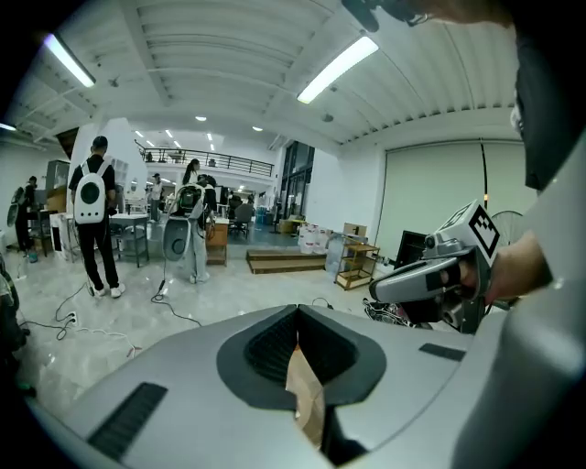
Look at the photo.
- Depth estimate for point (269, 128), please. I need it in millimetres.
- That's 2301 mm.
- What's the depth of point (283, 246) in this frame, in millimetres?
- About 3016 mm.
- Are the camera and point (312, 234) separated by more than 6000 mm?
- no
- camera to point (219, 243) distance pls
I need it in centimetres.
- It's roughly 207.7 cm from the lens.
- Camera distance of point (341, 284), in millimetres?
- 2089 mm, roughly.
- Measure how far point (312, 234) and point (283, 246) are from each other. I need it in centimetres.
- Close to 70.5 cm.
